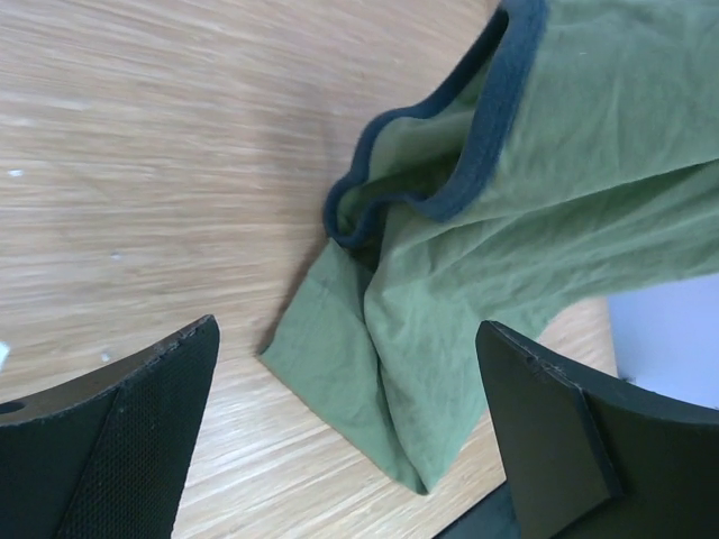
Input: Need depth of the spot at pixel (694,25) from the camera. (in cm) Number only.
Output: 18.6
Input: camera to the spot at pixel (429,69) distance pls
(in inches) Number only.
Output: 17.9
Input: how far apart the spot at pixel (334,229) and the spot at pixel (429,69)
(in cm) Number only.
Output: 23.4
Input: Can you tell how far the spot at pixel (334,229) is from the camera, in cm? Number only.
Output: 33.5
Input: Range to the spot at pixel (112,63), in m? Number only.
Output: 0.252
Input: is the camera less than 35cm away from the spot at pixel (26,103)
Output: Yes.
